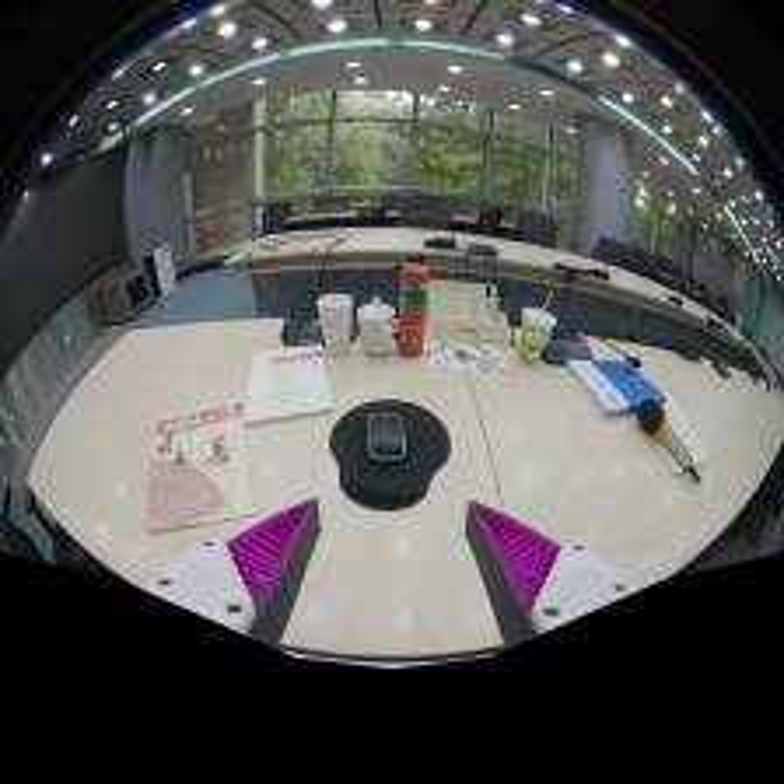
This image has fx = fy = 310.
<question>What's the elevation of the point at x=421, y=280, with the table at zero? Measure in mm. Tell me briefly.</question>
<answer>Its height is 198 mm.</answer>
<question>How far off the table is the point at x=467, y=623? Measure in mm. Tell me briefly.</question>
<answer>Its height is 0 mm.</answer>
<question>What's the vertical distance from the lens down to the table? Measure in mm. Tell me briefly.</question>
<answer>It's 406 mm up.</answer>
